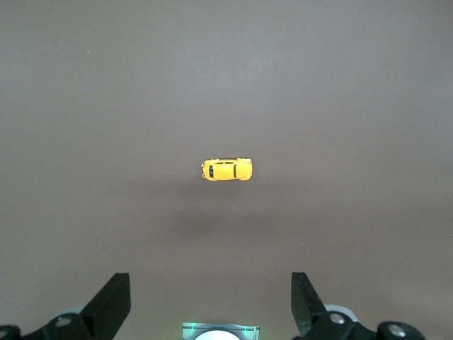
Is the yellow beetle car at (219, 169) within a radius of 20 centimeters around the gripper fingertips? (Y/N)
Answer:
N.
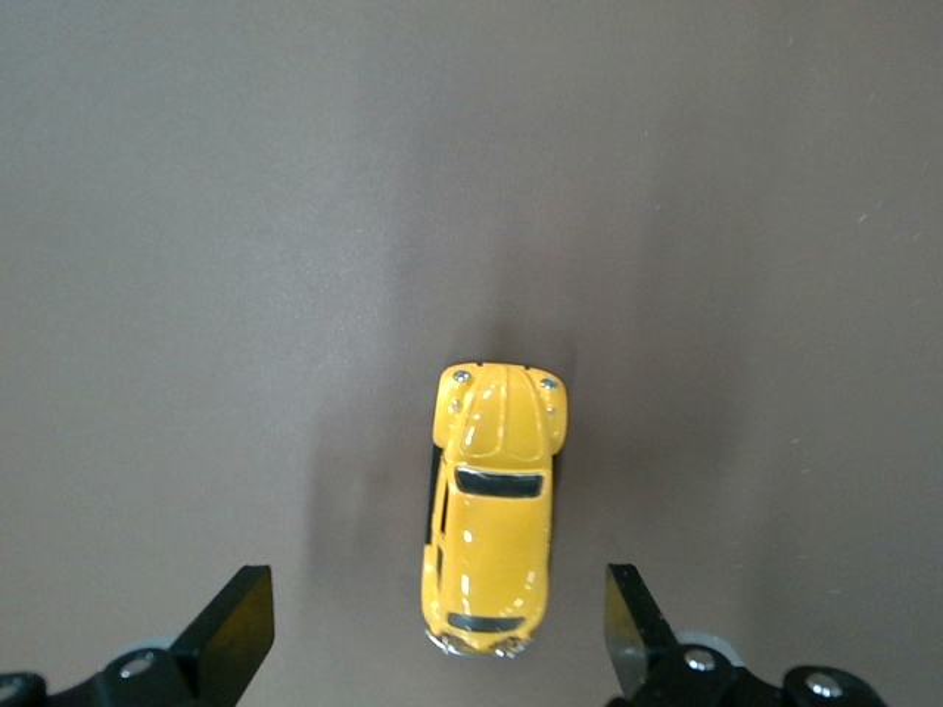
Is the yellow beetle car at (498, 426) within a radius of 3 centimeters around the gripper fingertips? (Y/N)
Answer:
N.
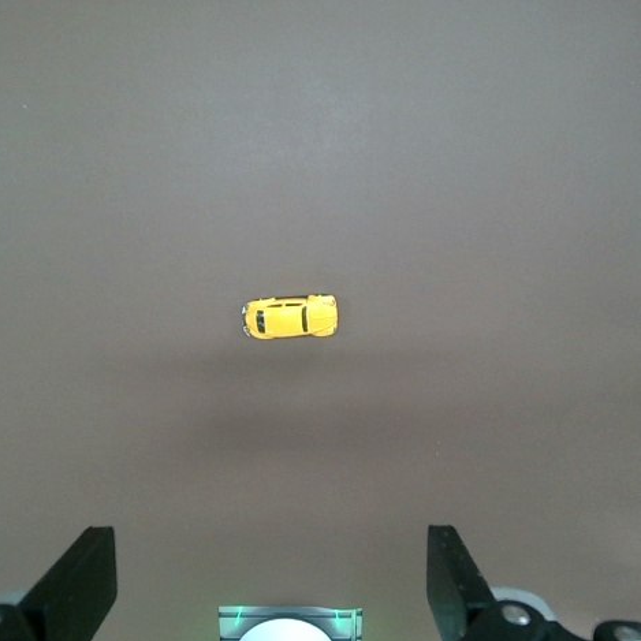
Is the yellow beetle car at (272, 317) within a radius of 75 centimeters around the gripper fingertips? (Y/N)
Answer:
Y.
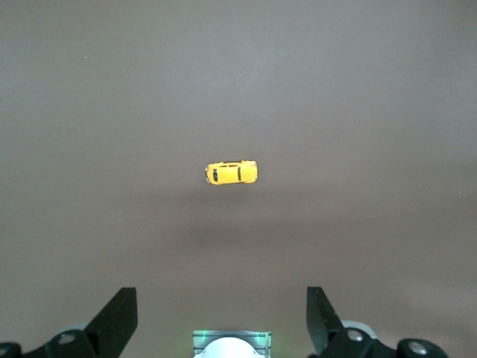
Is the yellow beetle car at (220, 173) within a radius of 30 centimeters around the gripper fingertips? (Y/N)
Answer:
N.
